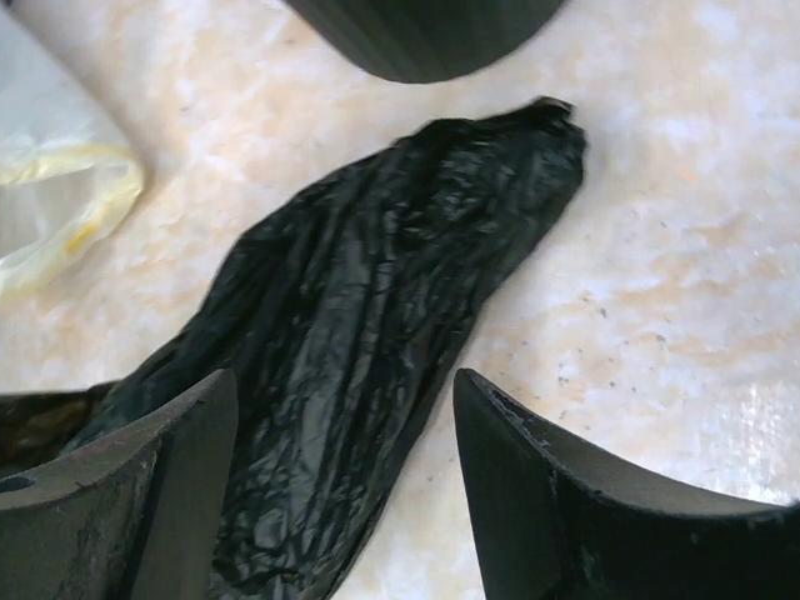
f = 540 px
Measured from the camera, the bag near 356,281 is 10 in away.
